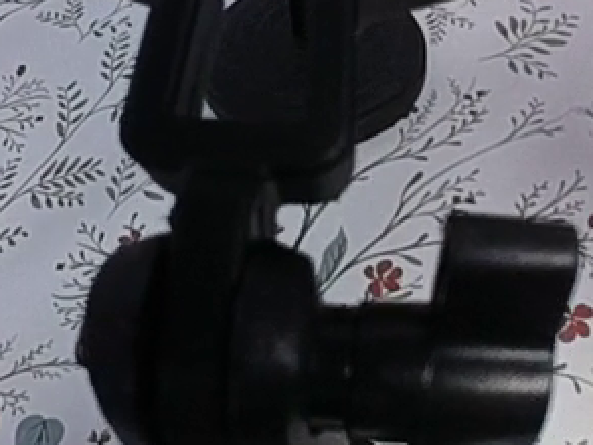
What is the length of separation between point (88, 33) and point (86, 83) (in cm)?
4.2

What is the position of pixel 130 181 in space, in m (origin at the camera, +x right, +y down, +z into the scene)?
(-0.075, -0.018, 0.307)

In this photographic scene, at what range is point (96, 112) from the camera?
13.12 inches

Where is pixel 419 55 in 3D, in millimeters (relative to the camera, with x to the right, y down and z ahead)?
(60, -79, 320)

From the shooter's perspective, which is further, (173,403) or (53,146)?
(53,146)

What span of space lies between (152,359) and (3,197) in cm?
28.7

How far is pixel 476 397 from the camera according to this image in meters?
0.050

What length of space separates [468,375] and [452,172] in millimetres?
252

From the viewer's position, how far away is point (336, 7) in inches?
2.51

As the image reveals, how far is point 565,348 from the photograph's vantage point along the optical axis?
0.803 feet

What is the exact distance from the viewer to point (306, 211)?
0.948 feet

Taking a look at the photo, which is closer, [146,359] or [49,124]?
[146,359]

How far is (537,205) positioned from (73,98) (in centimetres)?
23.3

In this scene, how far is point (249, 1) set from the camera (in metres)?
0.345

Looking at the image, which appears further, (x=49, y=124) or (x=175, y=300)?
(x=49, y=124)

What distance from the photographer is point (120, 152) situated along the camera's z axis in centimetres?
31.7

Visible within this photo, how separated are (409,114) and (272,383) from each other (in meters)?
0.276

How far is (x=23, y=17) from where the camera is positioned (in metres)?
0.385

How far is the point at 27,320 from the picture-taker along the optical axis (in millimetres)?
271

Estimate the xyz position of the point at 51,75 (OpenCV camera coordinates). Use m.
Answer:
(-0.133, -0.078, 0.352)

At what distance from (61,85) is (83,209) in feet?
0.281
